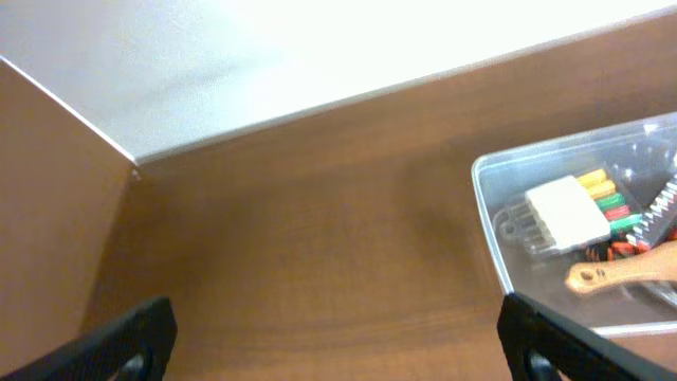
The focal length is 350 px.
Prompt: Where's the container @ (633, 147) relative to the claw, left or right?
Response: The container @ (633, 147)? right.

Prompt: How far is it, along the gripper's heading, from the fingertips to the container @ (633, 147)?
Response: Approximately 0.276 metres.

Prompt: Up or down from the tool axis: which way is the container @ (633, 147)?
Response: Go down.

